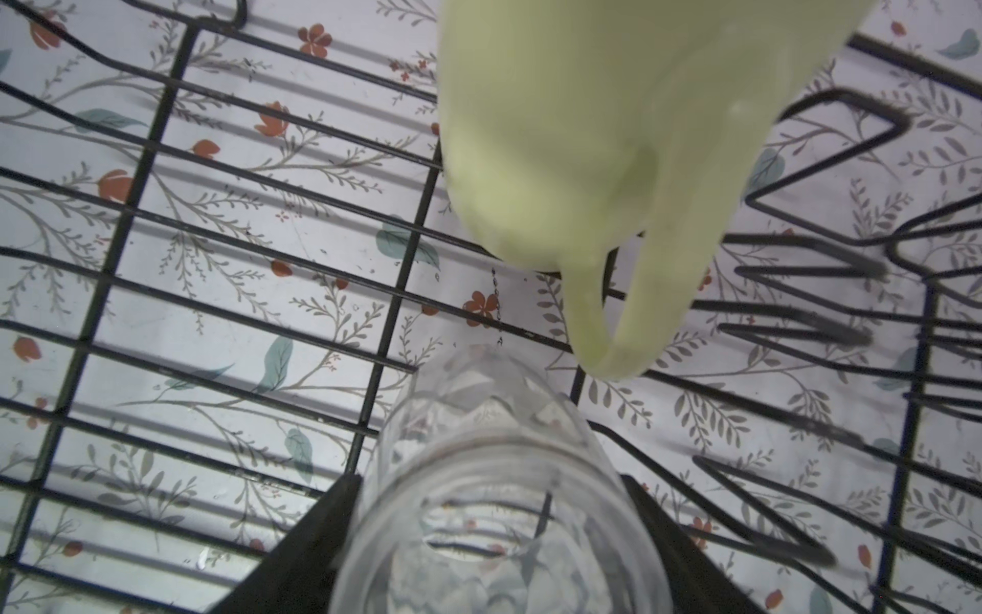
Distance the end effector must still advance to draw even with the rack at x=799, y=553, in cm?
3.6cm.
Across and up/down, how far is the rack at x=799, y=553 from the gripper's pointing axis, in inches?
5.9in right, 3.5in down.
